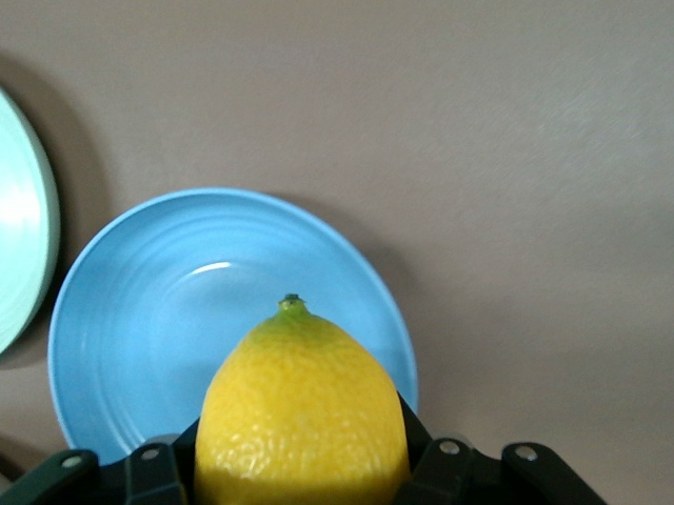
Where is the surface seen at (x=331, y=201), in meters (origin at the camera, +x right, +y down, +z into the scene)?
(-0.004, -0.027, 0.212)

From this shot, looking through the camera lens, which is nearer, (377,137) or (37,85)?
(377,137)

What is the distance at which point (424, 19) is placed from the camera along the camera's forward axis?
0.19 meters

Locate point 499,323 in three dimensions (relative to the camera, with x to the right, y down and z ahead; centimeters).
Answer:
(8.1, 3.5, 20.4)

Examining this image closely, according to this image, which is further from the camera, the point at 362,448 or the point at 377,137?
the point at 377,137

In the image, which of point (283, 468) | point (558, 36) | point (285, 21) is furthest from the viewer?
point (285, 21)

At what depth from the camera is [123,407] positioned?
0.793ft

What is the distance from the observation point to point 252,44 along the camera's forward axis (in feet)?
0.69

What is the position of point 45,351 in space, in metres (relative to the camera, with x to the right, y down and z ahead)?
(-0.187, 0.062, 0.257)

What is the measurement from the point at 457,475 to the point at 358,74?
0.585ft

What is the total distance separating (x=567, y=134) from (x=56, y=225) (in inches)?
10.92

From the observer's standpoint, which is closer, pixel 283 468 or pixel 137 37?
pixel 283 468

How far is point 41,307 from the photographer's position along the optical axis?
0.25 meters

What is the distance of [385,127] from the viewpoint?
20.3cm

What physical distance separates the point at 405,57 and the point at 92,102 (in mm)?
176

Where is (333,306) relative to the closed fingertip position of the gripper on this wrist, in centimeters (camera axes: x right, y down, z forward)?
(0.8, -3.3, 4.7)

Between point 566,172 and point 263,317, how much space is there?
0.17 m

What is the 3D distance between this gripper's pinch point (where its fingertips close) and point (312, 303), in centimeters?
6.1

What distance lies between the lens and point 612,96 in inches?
7.25

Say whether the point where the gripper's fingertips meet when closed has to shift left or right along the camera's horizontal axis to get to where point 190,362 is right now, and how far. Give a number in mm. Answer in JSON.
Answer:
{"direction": "left", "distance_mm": 75}

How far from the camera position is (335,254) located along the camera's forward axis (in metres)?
0.20

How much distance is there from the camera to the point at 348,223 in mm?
212

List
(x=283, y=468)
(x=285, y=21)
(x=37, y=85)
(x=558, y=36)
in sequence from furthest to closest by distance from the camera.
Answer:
1. (x=37, y=85)
2. (x=285, y=21)
3. (x=558, y=36)
4. (x=283, y=468)

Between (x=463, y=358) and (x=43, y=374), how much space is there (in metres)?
0.26

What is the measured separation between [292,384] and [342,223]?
0.12 meters

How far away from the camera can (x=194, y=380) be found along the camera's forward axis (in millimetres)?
234

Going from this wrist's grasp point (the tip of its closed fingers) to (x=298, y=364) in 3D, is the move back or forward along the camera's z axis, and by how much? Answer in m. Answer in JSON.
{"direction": "back", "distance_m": 0.057}
